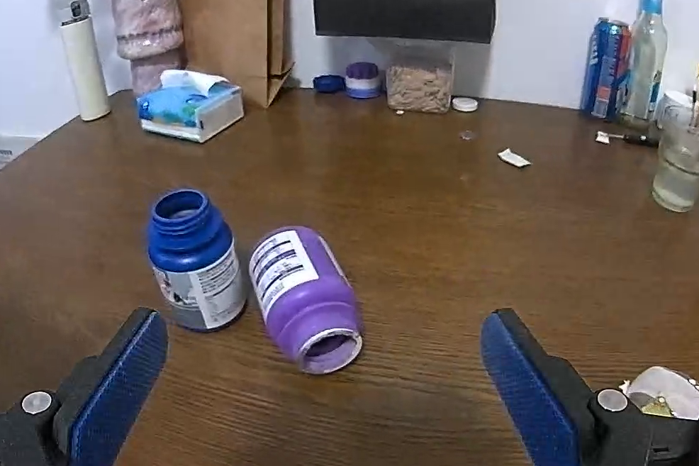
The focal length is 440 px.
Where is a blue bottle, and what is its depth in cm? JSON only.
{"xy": [191, 247], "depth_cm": 27.0}
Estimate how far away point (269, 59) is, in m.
0.66
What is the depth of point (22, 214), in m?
0.46
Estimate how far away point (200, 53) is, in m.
0.72
